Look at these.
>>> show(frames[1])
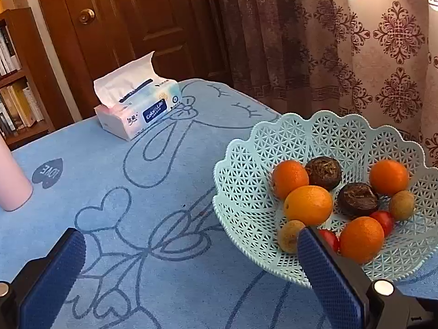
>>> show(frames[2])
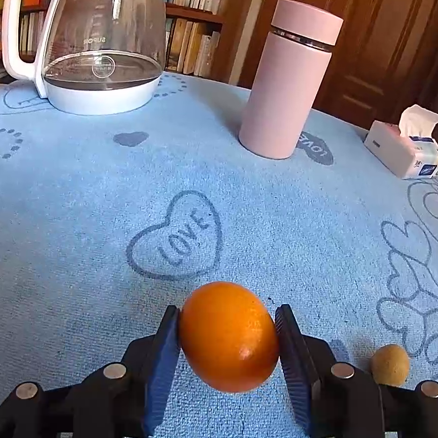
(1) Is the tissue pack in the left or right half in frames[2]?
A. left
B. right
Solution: B
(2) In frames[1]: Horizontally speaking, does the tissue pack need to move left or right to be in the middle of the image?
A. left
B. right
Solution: B
